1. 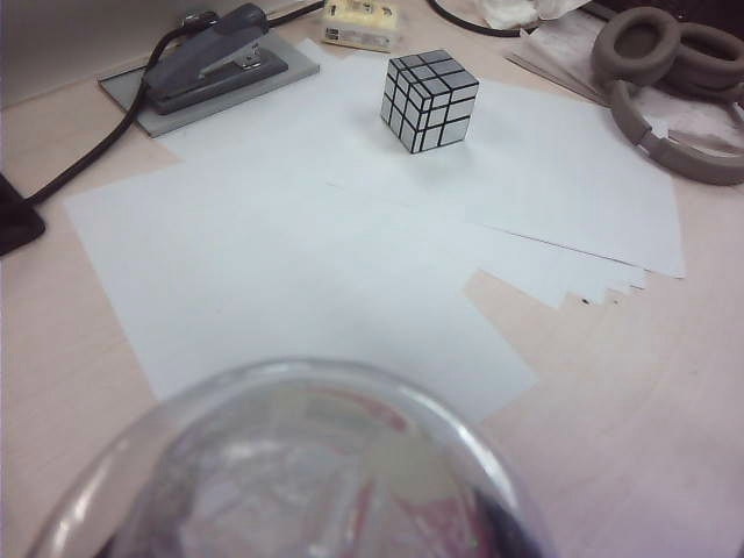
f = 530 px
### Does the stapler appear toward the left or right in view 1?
Left.

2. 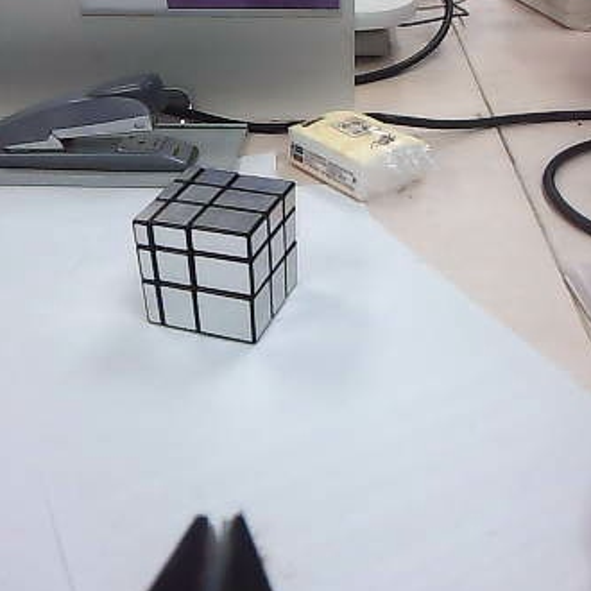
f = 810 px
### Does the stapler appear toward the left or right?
Left.

